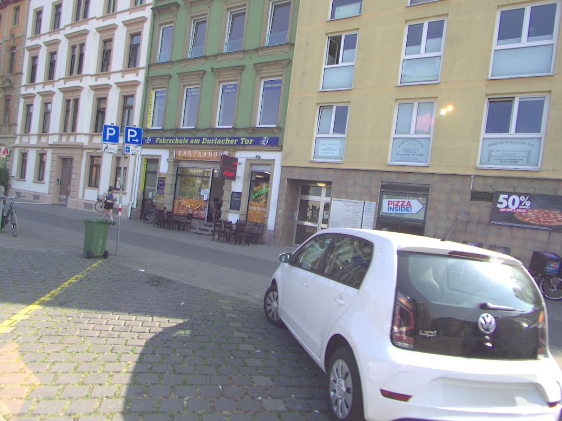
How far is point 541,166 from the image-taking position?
10.6m

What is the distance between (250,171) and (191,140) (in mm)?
3727

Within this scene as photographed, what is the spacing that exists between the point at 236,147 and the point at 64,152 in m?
14.0

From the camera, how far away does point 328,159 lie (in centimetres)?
1377

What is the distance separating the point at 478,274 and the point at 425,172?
10.2m

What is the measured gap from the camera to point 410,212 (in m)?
12.2

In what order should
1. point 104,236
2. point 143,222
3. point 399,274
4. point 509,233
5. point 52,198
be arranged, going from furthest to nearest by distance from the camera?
point 52,198 > point 143,222 > point 509,233 > point 104,236 > point 399,274

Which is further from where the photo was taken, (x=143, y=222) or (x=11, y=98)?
(x=11, y=98)

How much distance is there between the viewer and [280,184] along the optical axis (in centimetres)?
1454

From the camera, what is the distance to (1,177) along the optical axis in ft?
82.8

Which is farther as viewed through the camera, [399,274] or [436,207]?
[436,207]

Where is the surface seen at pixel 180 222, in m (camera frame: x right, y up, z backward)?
(-4.73, -0.56, -16.11)

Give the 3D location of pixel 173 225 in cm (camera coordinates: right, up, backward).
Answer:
(-512, -68, -1621)

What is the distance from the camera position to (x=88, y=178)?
21430 millimetres

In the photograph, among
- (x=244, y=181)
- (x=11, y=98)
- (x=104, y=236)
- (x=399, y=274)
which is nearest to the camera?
(x=399, y=274)

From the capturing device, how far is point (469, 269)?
95.5 inches

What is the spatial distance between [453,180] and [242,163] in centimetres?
851

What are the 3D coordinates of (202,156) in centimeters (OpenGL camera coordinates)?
(-380, 249, -1656)

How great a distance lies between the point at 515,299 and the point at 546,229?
9.60 m

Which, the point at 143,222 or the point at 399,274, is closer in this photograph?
the point at 399,274

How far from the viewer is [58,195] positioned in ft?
75.1

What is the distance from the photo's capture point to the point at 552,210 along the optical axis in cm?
1031

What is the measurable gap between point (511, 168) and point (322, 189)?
8456 millimetres
